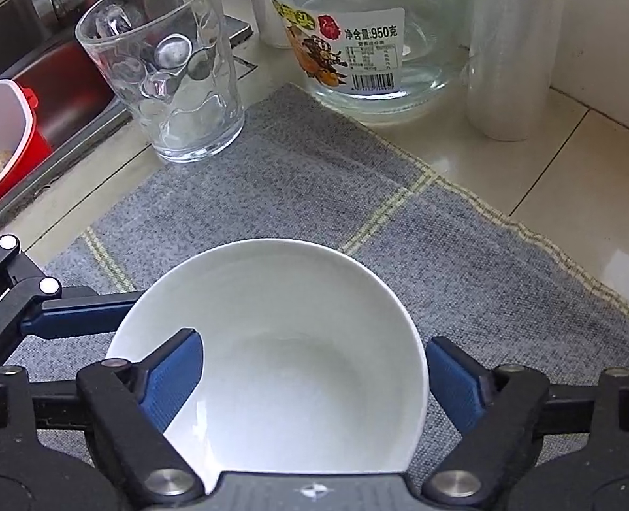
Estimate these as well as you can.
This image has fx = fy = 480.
[request] What's the as-the-crow-flies distance from the surface at (556, 259) to the surface at (265, 100)?
[reply] 198 mm.
[request] Is the surface at (556, 259) at a shallower depth than the surface at (290, 78)? True or false?
[reply] True.
[request] Depth reading at the surface at (112, 73)?
[reply] 223 mm.
[request] What's the 3D distance the surface at (431, 173) to the surface at (112, 73)?
[reply] 173 mm.
[request] If I'm looking through this camera, how far away is the surface at (431, 173)?
[reply] 245 mm.
